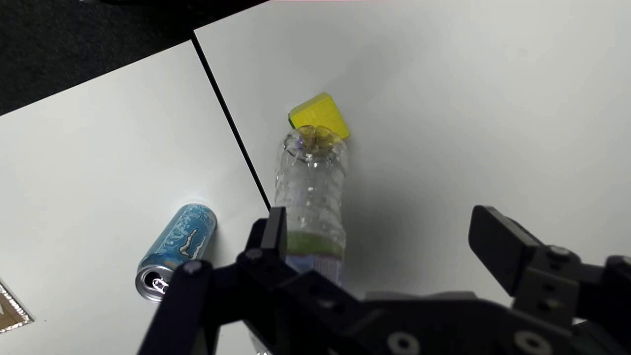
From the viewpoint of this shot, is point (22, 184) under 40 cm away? No.
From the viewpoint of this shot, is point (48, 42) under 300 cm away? Yes.
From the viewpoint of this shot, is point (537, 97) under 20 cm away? No.
